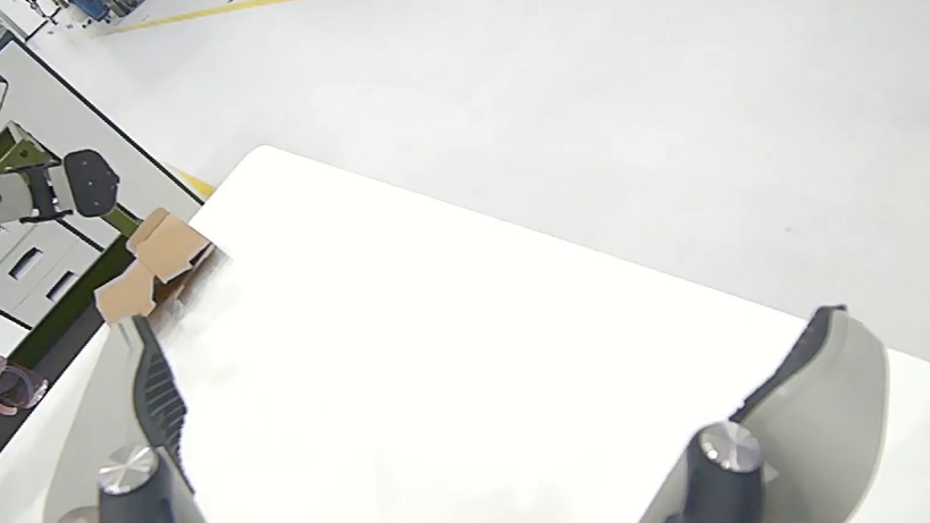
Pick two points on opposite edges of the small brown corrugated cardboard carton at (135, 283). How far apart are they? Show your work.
Real size ≈ 15.5 cm
Opposite edges: (104, 320), (186, 225)
Size in the image = √((186 - 104)² + (320 - 225)²) = 125 px
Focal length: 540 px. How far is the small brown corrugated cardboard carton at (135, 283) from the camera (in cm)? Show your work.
Distance = focal length · real size / size in the image = 540 · 15.5 / 125 = 67.0 cm
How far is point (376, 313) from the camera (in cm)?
45.9
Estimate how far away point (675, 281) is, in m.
0.335
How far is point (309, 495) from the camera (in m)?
0.392
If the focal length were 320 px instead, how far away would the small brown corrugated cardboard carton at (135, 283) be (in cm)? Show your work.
Distance = focal length · real size / size in the image = 320 · 15.5 / 125 = 39.7 cm
